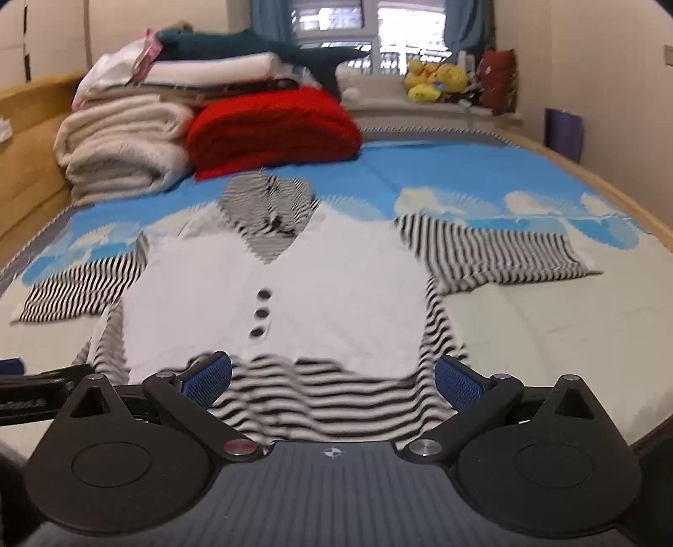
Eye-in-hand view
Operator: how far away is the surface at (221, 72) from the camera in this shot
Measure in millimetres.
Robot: 821
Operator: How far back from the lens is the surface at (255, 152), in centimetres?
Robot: 92.8
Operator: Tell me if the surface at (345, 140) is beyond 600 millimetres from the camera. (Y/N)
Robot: Y
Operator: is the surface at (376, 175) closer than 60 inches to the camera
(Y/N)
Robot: Y
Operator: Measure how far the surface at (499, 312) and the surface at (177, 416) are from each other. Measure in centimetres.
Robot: 44.7
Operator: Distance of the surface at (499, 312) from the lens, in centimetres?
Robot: 41.4
